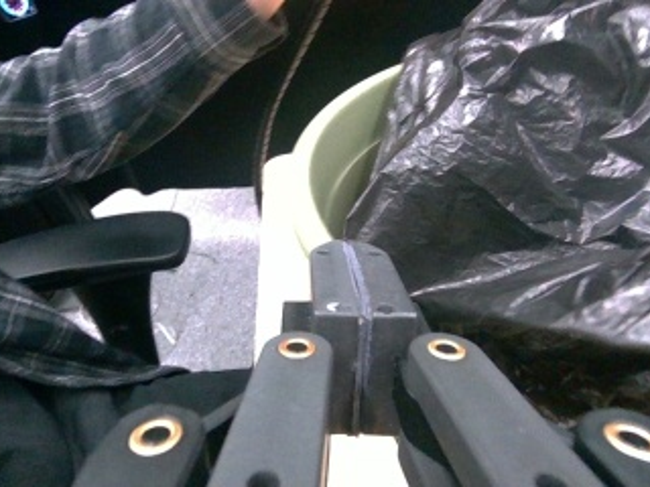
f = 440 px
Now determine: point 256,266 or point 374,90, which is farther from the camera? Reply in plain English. Farther: point 256,266
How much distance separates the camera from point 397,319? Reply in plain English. 82 mm, roughly.
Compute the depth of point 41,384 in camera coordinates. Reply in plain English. It's roughly 370 mm from the lens.
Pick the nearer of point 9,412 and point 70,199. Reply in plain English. Point 9,412.
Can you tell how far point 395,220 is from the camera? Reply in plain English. Depth: 180 mm.
